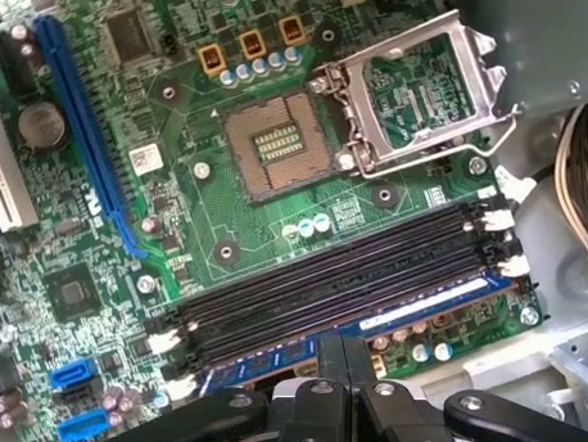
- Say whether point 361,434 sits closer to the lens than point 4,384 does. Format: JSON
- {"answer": true}
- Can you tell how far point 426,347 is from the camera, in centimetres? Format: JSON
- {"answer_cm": 22.3}
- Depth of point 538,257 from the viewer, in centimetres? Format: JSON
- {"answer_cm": 23.8}
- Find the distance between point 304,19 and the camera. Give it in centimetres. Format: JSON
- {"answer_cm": 22.0}
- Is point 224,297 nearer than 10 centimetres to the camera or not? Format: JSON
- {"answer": false}
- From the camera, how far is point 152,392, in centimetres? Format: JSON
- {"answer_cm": 23.6}
